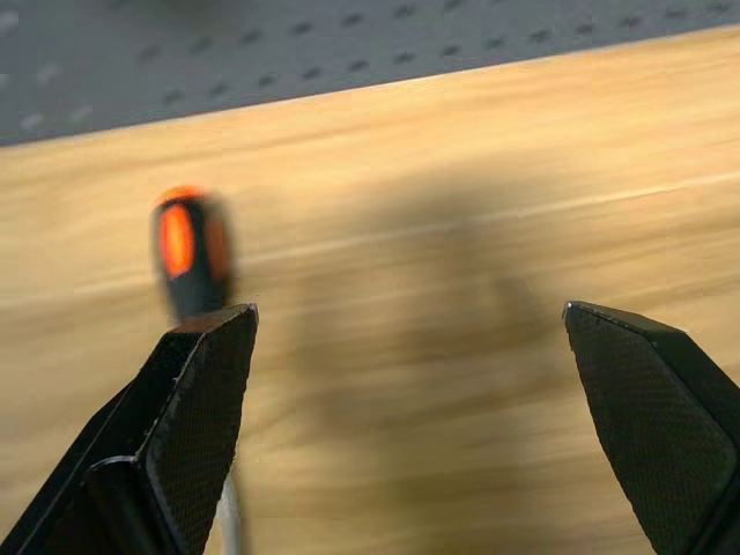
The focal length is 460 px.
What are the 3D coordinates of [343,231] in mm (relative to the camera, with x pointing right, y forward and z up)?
(-10, 184, 19)

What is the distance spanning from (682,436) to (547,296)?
10.8 centimetres

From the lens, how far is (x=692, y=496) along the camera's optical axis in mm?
64

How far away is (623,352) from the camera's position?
82 mm

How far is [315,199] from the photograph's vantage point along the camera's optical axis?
0.189m

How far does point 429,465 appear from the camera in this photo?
0.155 metres

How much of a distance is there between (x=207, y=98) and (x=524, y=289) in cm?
16.4

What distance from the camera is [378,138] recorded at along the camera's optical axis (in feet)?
0.647

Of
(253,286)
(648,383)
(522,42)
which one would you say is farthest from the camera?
(522,42)

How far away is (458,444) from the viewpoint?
15.6 cm

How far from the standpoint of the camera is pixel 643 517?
0.074 m

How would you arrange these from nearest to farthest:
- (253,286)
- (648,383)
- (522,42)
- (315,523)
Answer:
(648,383), (315,523), (253,286), (522,42)

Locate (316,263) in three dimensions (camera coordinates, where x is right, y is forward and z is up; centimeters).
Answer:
(-2.0, 18.0, 0.7)

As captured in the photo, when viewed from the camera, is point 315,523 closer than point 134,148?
Yes

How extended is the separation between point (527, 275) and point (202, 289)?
4.77 inches

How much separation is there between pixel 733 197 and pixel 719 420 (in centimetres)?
15.8

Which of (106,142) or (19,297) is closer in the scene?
(19,297)

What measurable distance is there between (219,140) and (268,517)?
0.155 metres

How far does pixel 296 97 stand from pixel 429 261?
10.3cm

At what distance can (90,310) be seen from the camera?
0.174 meters

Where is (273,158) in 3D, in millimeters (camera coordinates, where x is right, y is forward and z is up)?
(-41, 196, 52)

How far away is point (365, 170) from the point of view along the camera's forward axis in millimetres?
192

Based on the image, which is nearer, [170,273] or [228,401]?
[228,401]
